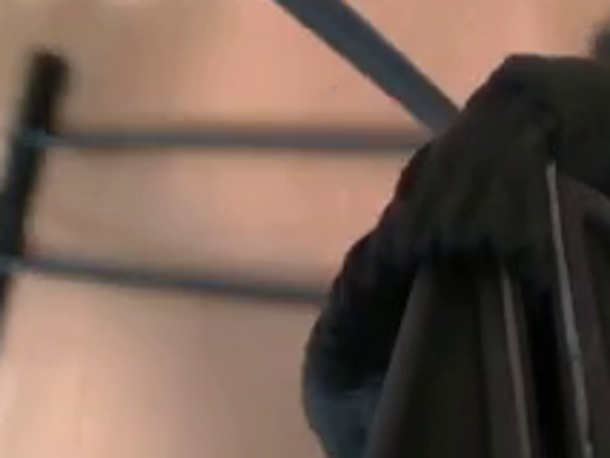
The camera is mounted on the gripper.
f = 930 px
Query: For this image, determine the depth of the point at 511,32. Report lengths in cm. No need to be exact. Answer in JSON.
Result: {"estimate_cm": 93}
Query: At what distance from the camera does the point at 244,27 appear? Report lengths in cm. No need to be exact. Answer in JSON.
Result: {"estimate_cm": 114}
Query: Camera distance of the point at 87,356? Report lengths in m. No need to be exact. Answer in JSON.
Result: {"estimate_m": 1.13}
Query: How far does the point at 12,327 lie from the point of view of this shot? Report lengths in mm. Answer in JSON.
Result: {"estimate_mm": 1216}
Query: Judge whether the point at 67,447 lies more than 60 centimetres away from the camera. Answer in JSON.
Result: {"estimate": true}
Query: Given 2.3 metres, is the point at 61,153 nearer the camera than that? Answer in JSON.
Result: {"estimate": true}
